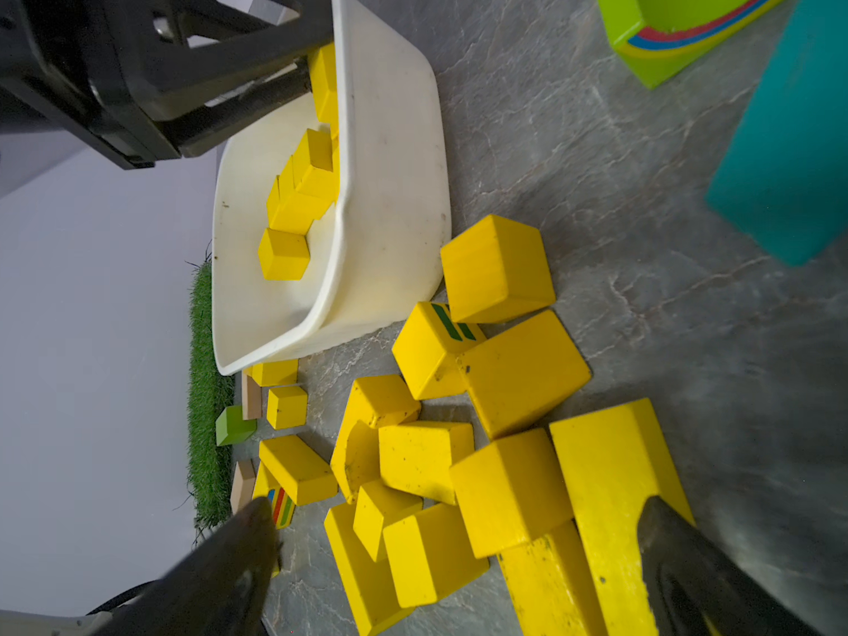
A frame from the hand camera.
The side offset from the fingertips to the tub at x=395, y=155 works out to 0.025 meters to the left.
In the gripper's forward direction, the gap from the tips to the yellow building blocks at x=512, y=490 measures 0.022 meters.
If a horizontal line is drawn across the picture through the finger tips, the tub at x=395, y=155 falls above it.
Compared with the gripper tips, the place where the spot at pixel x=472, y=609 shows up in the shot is lower.
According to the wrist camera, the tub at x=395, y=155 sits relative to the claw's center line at 0.070 meters up.
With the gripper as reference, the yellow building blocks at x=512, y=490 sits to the right.
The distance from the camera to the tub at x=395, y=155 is 0.157 meters.
